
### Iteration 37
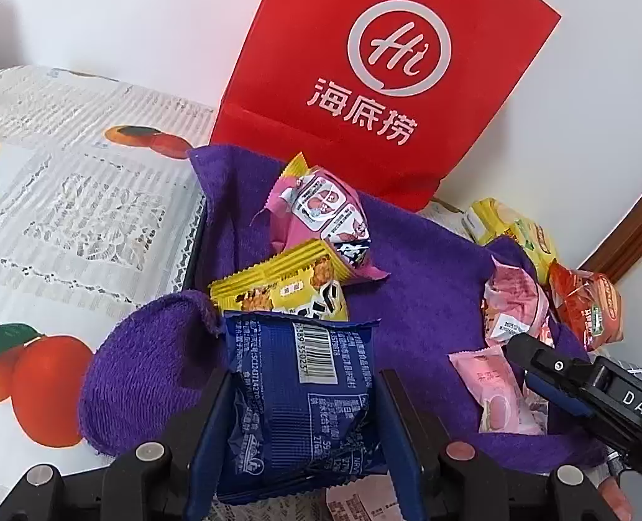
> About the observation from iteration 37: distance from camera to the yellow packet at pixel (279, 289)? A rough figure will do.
~16cm

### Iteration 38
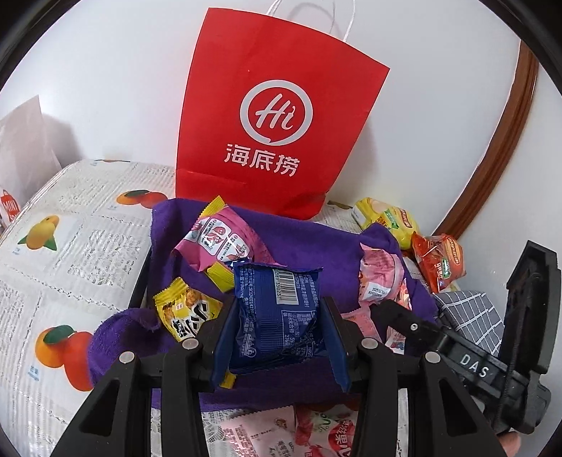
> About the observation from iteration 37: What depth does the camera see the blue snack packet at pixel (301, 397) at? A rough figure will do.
~10cm
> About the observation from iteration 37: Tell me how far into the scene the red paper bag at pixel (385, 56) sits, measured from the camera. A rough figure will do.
~27cm

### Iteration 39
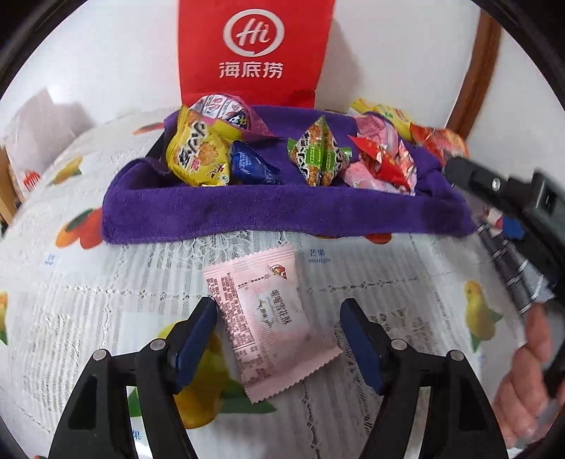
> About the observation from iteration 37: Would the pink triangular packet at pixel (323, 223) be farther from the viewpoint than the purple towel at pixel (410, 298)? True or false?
false
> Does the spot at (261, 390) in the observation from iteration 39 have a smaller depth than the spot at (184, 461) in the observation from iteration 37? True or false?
false

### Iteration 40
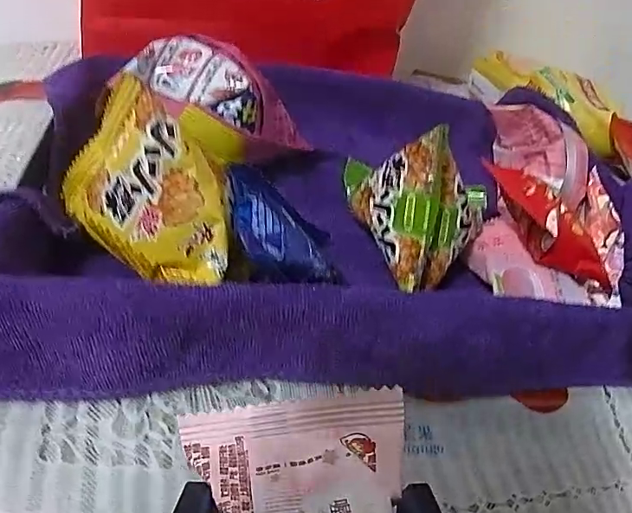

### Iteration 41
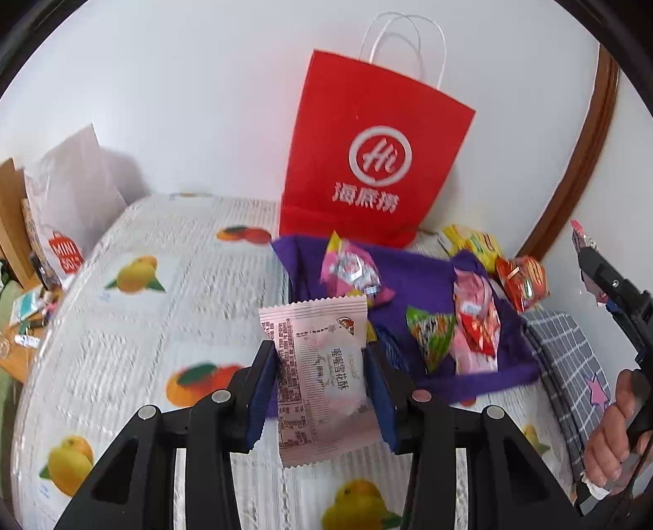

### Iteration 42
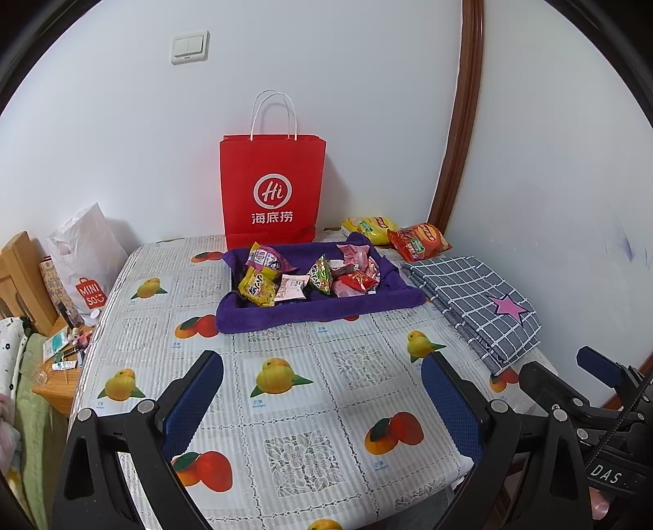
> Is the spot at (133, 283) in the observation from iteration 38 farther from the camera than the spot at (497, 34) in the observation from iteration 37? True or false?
false
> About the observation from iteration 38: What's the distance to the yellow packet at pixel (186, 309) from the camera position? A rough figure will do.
~12cm
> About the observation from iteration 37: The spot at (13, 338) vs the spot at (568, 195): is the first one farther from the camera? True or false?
false
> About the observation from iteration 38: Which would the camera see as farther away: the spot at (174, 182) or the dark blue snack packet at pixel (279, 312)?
the spot at (174, 182)
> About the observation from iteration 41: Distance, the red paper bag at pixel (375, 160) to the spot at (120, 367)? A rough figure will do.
~37cm
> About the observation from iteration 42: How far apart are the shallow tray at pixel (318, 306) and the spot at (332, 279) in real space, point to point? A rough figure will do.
~10cm
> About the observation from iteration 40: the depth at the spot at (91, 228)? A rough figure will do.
~19cm
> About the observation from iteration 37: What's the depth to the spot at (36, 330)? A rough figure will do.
~14cm
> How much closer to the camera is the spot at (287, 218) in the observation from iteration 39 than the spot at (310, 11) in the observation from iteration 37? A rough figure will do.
9cm
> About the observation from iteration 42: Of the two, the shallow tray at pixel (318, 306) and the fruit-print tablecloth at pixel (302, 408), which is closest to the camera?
the fruit-print tablecloth
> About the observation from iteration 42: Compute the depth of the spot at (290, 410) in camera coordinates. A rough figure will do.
~29cm
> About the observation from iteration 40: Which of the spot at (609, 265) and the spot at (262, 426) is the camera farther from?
the spot at (609, 265)
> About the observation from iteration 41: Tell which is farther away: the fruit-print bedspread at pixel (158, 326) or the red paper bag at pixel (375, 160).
the red paper bag
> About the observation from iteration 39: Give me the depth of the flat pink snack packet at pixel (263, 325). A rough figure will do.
~12cm
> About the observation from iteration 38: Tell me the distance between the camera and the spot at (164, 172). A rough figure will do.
~35cm
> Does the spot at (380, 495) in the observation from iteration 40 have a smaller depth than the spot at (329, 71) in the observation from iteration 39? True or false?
true
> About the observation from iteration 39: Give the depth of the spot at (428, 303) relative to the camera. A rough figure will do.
~14cm
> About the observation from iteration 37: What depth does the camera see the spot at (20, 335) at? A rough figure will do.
~13cm
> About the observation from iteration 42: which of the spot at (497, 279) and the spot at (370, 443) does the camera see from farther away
the spot at (497, 279)
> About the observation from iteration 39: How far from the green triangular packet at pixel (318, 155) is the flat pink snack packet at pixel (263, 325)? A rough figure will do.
~14cm
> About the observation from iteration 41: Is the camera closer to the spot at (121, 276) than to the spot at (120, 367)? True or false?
false
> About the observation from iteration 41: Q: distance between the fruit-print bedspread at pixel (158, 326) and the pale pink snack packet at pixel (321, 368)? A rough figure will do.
~20cm
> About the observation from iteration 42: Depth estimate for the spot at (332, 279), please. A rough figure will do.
~49cm
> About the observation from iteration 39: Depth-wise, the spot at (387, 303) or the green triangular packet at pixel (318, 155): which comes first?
the spot at (387, 303)
